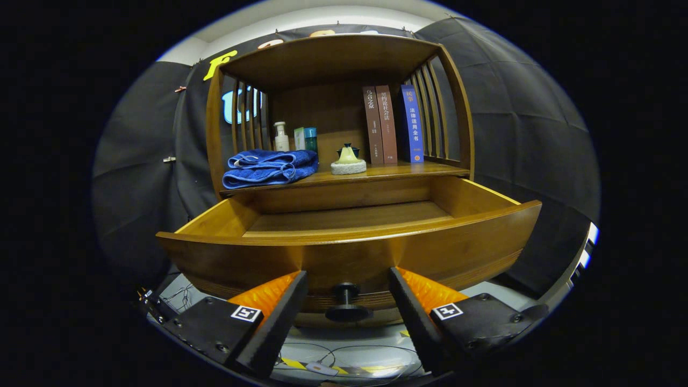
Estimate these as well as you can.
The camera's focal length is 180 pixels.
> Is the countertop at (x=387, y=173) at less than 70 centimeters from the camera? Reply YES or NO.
YES
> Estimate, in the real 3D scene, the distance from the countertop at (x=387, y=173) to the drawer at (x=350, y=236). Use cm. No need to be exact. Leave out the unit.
22
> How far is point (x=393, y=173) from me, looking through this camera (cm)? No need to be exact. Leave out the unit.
31
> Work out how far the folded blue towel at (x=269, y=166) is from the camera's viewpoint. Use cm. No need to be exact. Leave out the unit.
30
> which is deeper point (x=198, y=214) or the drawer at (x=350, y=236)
point (x=198, y=214)
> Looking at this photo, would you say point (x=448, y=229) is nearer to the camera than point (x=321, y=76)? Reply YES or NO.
YES
